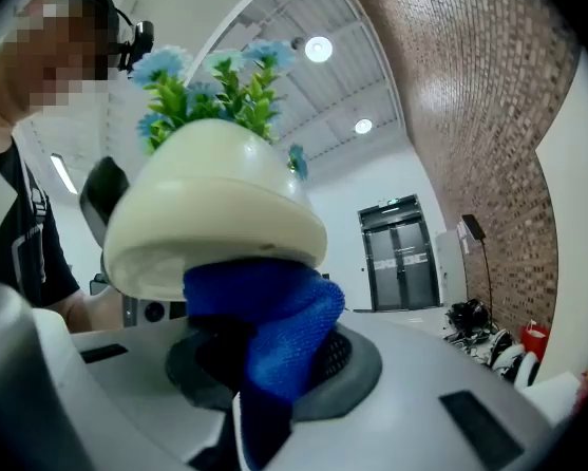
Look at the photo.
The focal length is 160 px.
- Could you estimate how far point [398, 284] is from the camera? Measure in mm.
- Its depth is about 4092 mm.
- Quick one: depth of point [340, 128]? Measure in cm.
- 474.1 cm or so.
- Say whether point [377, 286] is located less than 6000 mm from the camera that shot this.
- yep
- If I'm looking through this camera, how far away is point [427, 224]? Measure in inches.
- Somewhere near 147.7 in.
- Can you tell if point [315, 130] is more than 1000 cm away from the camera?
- nope
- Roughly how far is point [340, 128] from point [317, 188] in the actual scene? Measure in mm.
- Close to 2324 mm.
